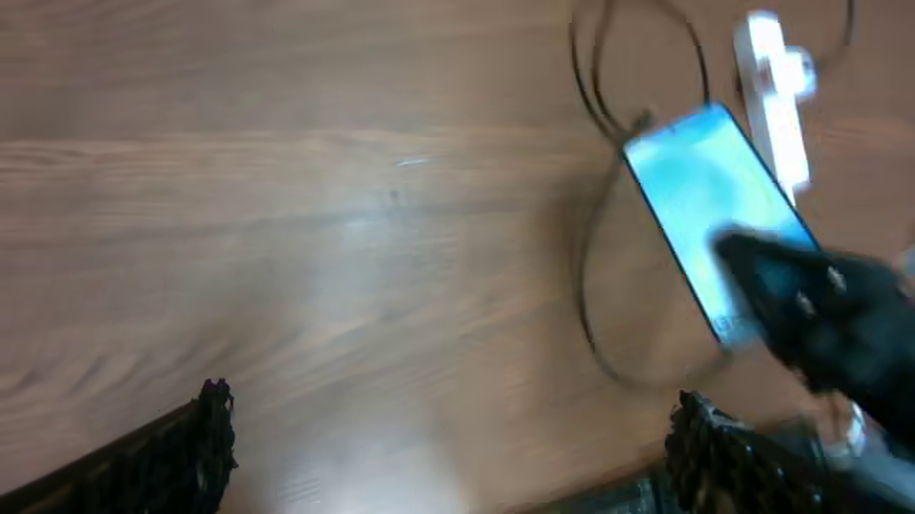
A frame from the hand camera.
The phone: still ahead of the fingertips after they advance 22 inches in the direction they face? No
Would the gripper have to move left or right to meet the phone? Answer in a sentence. To line up with the phone, the gripper must shift right.
